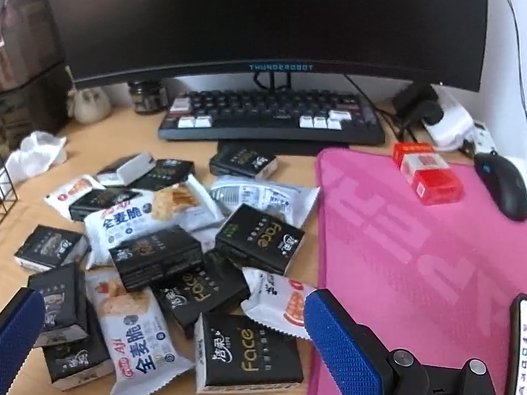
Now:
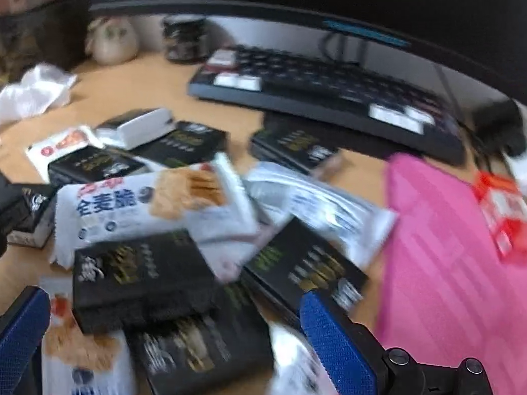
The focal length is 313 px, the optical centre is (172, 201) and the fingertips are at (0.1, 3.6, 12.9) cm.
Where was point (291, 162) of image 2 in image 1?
[240, 172]
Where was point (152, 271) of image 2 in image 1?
[161, 246]
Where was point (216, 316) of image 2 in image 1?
[206, 270]
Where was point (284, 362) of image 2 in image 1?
[253, 284]
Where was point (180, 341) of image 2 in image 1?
[187, 287]
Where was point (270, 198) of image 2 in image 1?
[228, 197]
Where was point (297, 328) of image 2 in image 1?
[258, 267]
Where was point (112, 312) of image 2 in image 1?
[143, 274]
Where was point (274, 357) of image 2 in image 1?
[247, 285]
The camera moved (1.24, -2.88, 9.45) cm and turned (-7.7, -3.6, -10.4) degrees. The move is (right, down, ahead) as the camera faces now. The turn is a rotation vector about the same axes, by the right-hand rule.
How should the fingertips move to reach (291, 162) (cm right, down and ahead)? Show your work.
Same point in image 1: (240, 172)
Lens distortion: too large to triangulate
Depth by eye ≈ 21.4 cm
Right of the camera ≈ 8.6 cm
Down from the camera ≈ -2.8 cm
Offset = (right, down, depth) - fingertips = (8.6, -2.8, 21.4) - (0.1, 3.6, 12.9) = (8.5, -6.4, 8.5) cm
Would closing now pinch that exact spot? no
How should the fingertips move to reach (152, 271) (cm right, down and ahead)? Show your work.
Same point in image 1: (161, 246)
Lens distortion: small
With the camera's turn undone = (161, 246) rotated by (7.7, 3.6, 10.4) degrees = (177, 203)
Parallax in y = 203 - 271 = -68 px
Pixels from centre = 203 - 201 = 2 px
Depth = (focal length * move down - pixels from centre * move ahead) / parallax = (313 * (-2.88) - 2 * 9.45) / (-68) = (-901.44 - 18.9) / (-68) = -920.34 / (-68) = 13.5 cm
Right of the camera = (x - centre x) * depth / focal length = (152 - 172) * 13.5 / 313 = -0.9 cm
Down from the camera = (y - centre y) * depth / focal length = (271 - 201) * 13.5 / 313 = 3.0 cm
Offset = (right, down, depth) - fingertips = (-0.9, 3.0, 13.5) - (0.1, 3.6, 12.9) = (-1.0, -0.6, 0.6) cm
Would closing now pinch that exact spot? maybe
